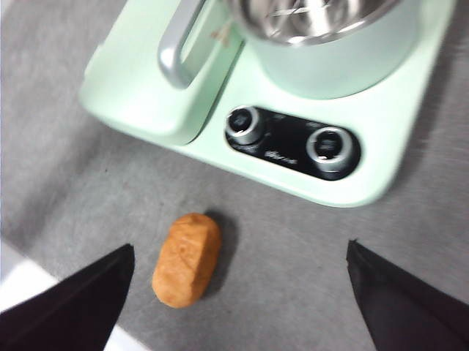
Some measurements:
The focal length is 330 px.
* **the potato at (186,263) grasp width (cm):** 6
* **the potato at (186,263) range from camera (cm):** 32
